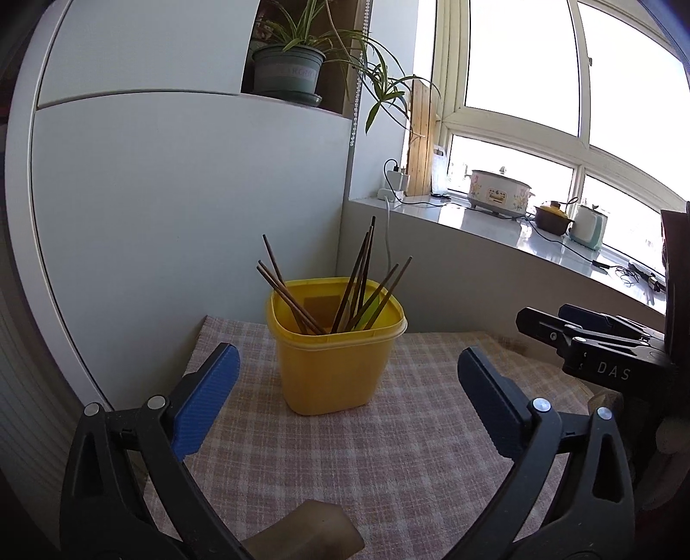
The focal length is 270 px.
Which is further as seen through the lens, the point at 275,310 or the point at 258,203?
the point at 258,203

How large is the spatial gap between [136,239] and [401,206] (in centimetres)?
57.9

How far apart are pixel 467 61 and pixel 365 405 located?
4.685ft

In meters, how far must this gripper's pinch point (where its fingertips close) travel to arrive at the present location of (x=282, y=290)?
0.179

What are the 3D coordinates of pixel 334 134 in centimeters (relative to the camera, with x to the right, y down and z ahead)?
(-2.5, -29.8, 52.0)

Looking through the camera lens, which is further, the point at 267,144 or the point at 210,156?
the point at 267,144

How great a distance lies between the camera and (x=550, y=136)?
805 mm

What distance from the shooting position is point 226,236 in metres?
0.399

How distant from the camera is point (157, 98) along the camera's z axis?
214mm

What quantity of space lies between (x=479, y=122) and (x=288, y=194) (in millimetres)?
1031

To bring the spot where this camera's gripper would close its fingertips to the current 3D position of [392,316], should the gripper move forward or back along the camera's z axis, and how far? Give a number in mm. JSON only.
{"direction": "forward", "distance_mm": 172}

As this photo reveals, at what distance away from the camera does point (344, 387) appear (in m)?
0.279

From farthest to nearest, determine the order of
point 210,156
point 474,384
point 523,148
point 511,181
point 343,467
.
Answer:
point 523,148 → point 511,181 → point 210,156 → point 343,467 → point 474,384

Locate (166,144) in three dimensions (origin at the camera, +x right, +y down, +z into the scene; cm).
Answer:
(-23.1, -16.6, 25.6)

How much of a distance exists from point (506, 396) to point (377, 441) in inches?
10.36

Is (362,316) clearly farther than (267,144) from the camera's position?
No

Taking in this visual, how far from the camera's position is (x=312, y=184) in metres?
0.526

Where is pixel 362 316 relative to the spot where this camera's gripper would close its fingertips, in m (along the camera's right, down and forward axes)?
(0.022, 0.021, 0.199)

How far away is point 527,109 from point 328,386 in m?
1.344

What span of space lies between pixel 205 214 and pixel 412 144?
0.724m

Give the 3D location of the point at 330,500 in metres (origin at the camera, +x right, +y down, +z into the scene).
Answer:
(-0.015, 0.230, 0.193)

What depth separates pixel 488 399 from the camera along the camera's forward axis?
70 millimetres

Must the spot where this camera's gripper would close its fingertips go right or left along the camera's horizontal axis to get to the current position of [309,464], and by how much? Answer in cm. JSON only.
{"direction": "left", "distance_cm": 3.9}

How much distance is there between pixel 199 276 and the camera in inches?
14.84

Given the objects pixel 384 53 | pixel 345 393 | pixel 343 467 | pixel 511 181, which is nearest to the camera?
pixel 343 467

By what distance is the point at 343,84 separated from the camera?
0.508 metres

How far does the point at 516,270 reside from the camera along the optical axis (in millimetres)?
457
